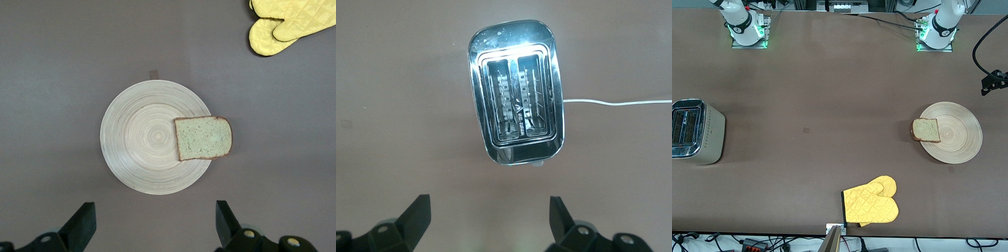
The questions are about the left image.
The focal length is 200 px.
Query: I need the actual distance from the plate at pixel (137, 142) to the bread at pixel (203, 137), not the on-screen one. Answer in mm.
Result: In the real scene, the plate at pixel (137, 142) and the bread at pixel (203, 137) are separated by 180 millimetres, point to point.
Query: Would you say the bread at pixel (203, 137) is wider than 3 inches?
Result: Yes
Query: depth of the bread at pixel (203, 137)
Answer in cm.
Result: From the lens, the bread at pixel (203, 137) is about 51.5 centimetres away.
